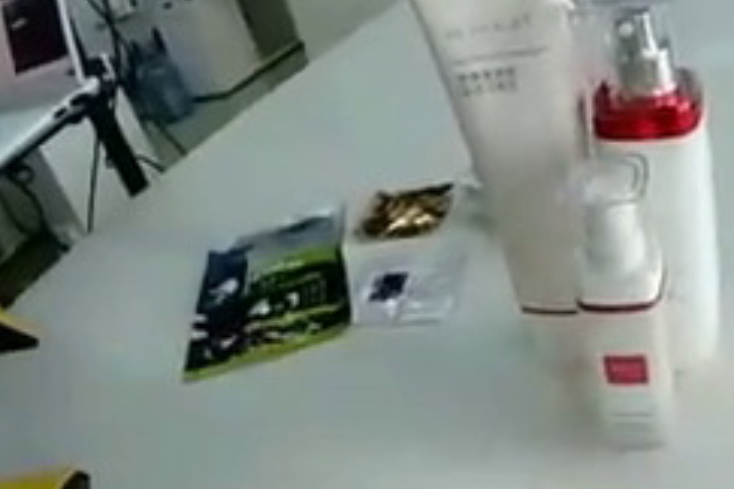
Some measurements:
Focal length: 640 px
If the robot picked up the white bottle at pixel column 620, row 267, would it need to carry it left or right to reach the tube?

left

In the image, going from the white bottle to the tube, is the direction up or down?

up

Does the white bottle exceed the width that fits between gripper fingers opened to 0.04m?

no

